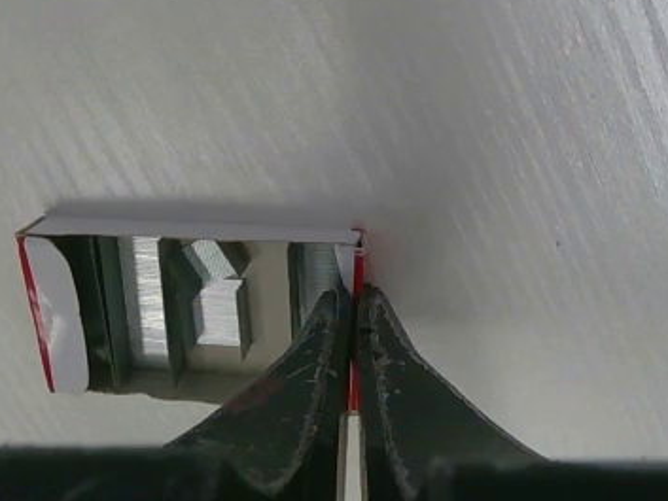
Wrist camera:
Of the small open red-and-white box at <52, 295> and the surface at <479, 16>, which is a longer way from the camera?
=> small open red-and-white box at <52, 295>
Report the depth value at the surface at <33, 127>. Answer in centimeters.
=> 14.7
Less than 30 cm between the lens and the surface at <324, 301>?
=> yes
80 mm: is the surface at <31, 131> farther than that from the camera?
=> yes
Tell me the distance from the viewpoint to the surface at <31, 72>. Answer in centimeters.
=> 14.2
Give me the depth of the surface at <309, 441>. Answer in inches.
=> 3.1
